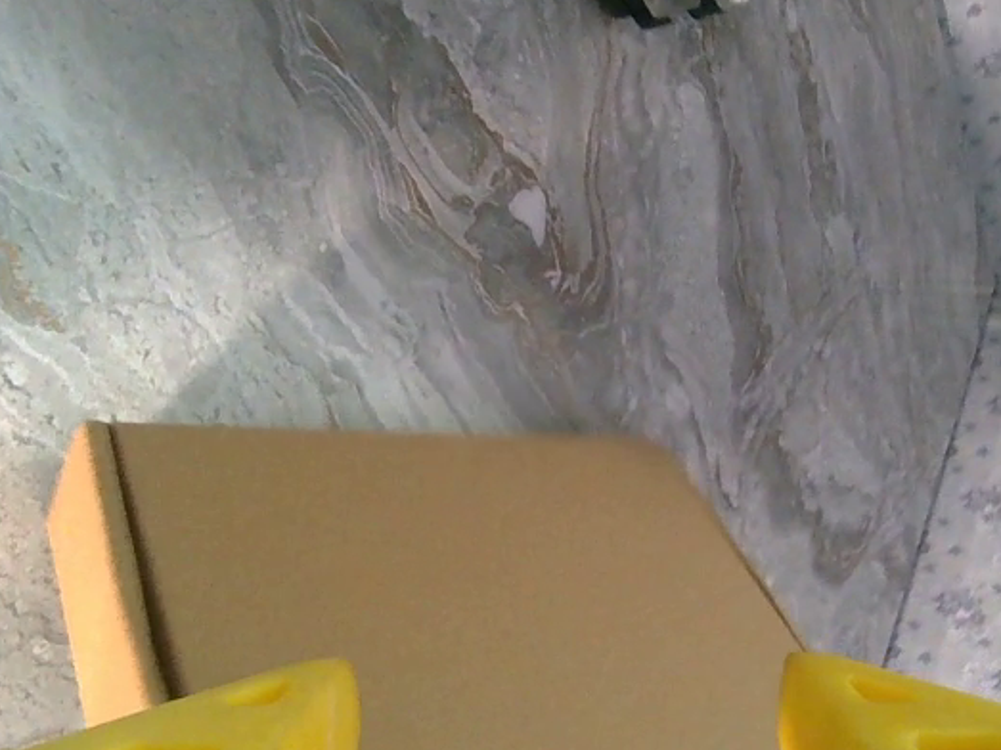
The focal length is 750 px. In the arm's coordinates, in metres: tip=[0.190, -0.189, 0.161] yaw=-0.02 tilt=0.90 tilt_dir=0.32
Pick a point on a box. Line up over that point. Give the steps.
Box: at (552, 620)
Spot straight below the gripper: (217, 536)
Error right in the image ≈ 0.076 m
Error up in the image ≈ -0.038 m
Image right, in the arm's axes = (cos(yaw), sin(yaw)) = (cos(-0.02), sin(-0.02)) = (1.000, -0.020)
Image up, in the arm's axes = (-sin(yaw), cos(yaw)) = (0.020, 1.000)
Move = error right * image right + error up * image up = 0.076 * (1.000, -0.020) + (-0.038) * (0.020, 1.000) = (0.075, -0.040) m
New position = tip + move = (0.190, -0.189) + (0.075, -0.040) = (0.265, -0.229) m
Length of the move = sqrt(0.075^2 + (-0.040)^2) = 0.085 m
Already lined up (within 0.02 m)? 0.085 >= 0.02, so no
